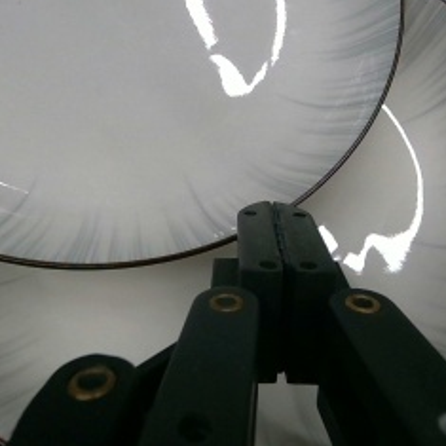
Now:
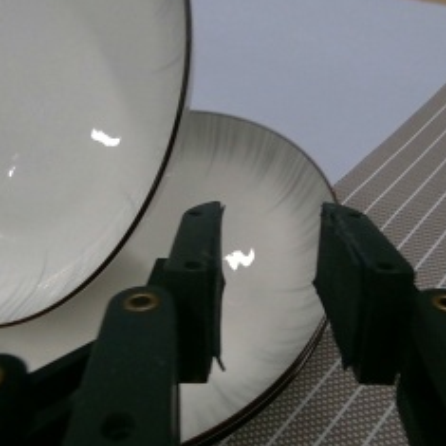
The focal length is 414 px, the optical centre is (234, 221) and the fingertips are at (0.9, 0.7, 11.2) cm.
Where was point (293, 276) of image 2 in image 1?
out of view
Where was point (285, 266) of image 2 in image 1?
[439, 209]
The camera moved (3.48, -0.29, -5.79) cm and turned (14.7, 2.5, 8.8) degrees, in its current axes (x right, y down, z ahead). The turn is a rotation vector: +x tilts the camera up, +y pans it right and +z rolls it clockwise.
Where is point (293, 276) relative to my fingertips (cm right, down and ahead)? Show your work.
Match in image 1: out of view, so can't triangulate
Depth ≈ 17.6 cm
Right of the camera = (x - centre x) × depth / focal length = (293 - 234) × 17.6 / 414 = 2.5 cm
Down from the camera = (y - centre y) × depth / focal length = (276 - 221) × 17.6 / 414 = 2.3 cm
Offset = (right, down, depth) - fingertips = (2.5, 2.3, 17.6) - (0.9, 0.7, 11.2) = (1.6, 1.6, 6.4) cm
If I closed now, would that point be between the fingertips? no
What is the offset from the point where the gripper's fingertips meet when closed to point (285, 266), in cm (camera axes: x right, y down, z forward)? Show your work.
Match in image 1: (439, 209)
Lens distortion: small
Corrected for the turn = (439, 209) rotated by (-14.7, -2.5, -8.8) degrees = (424, 285)
Parallax in x = 424 - 285 = 139 px
Pixels from centre = 424 - 234 = 190 px
Depth = (focal length × move right - pixels from centre × move ahead) / parallax = (414 × 3.48 - 190 × (-5.79)) / 139 = (1440.72 - (-1100.1)) / 139 = 2540.82 / 139 = 18.3 cm
Right of the camera = (x - centre x) × depth / focal length = (285 - 234) × 18.3 / 414 = 2.3 cm
Down from the camera = (y - centre y) × depth / focal length = (266 - 221) × 18.3 / 414 = 2.0 cm
Offset = (right, down, depth) - fingertips = (2.3, 2.0, 18.3) - (0.9, 0.7, 11.2) = (1.4, 1.3, 7.1) cm
If I closed now, would that point be between the fingertips? no
